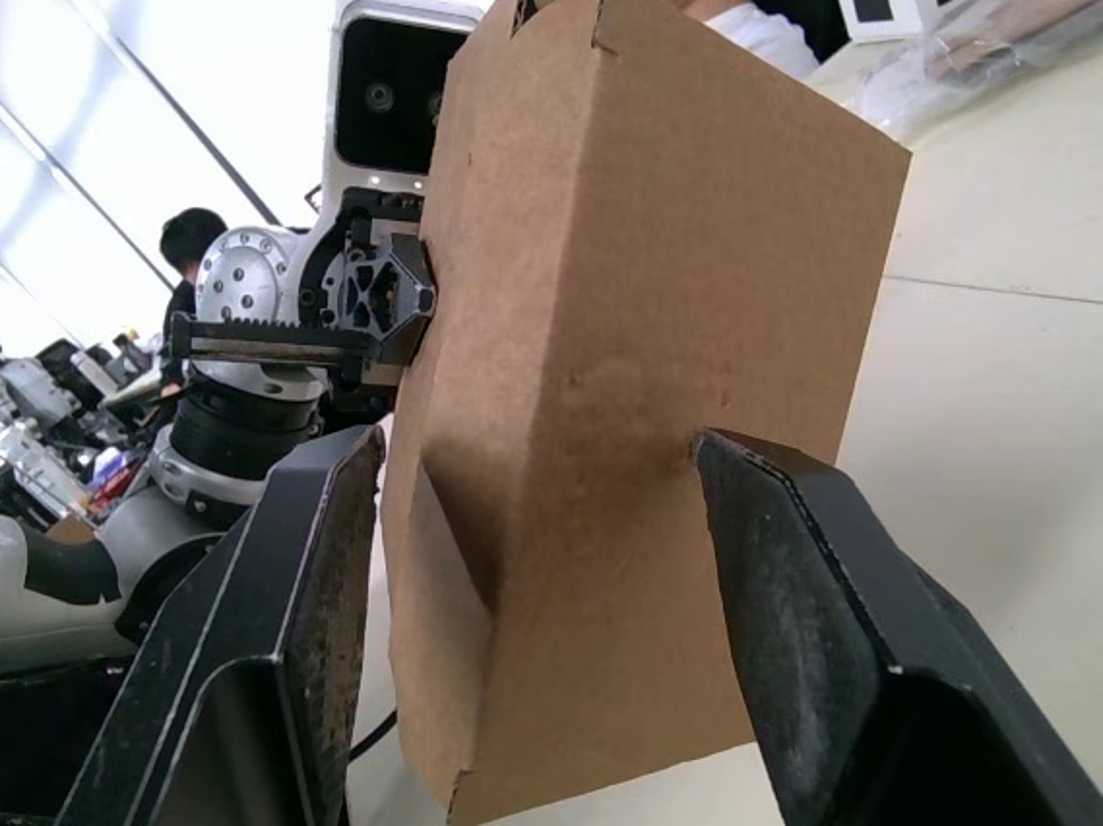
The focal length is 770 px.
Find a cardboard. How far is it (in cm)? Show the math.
Pixel: (658, 225)
Endpoints: (507, 813), (701, 28)
Size in the image = √((701 - 507)² + (813 - 28)²) = 809 px
Real size ≈ 10.2 cm
Depth = focal length × real size / size in the image = 770 × 10.2 / 809 = 9.7 cm
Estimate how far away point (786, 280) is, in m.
0.110
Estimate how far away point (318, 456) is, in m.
0.080
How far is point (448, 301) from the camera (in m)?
0.112
